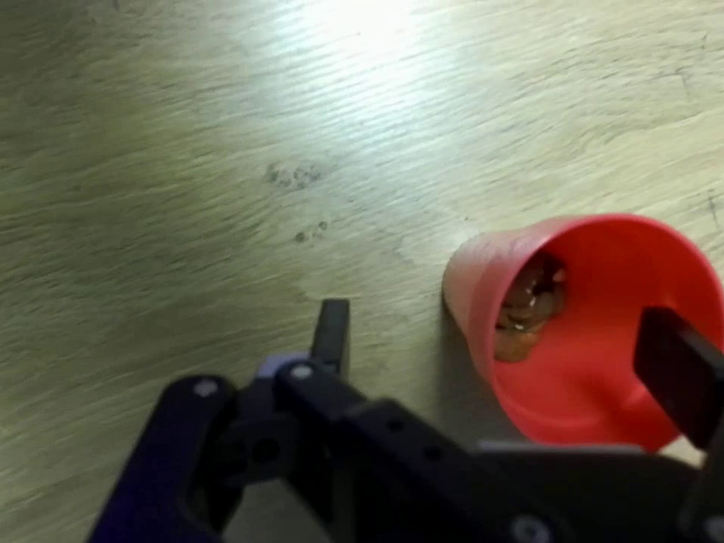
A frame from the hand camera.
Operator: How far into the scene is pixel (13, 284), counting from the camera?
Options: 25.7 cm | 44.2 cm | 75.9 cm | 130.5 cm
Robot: 25.7 cm
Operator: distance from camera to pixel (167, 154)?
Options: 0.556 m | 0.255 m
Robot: 0.255 m
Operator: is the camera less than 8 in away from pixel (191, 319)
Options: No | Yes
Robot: No
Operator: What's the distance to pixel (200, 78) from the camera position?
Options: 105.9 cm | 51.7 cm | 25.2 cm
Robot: 25.2 cm
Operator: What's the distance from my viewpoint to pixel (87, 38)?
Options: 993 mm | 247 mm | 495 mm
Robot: 247 mm
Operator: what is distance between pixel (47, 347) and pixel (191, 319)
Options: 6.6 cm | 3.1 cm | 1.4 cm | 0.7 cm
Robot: 6.6 cm
